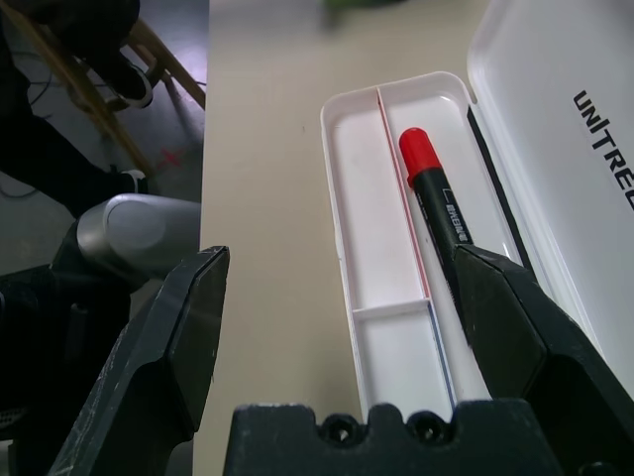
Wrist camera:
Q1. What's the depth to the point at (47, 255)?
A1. 1.246m.

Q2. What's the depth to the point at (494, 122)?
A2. 0.208m.

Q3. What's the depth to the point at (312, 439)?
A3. 0.058m.

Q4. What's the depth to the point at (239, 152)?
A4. 0.254m.

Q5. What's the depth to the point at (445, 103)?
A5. 0.231m.

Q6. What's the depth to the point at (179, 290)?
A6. 0.092m.

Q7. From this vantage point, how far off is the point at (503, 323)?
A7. 0.090m.

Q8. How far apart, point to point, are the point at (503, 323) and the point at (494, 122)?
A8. 0.153m.

